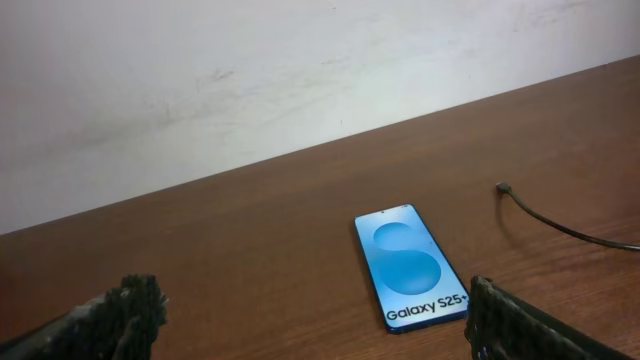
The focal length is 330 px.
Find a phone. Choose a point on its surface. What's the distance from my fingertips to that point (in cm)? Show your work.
Where the fingertips would meet: at (317, 295), depth ≈ 9.5 cm
Phone: at (421, 291), depth ≈ 28.6 cm
Forward = object depth − fingertip depth = 28.6 − 9.5 = 19.1 cm
Right of the fingertips ≈ 9.0 cm
Down from the fingertips ≈ 6.4 cm
Straight-line distance = √(forward² + right² + down²) = √(19.1² + 9.0² + 6.4²) = 22.1 cm
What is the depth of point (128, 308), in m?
0.08
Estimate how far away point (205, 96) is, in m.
0.56
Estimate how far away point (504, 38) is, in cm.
60.8
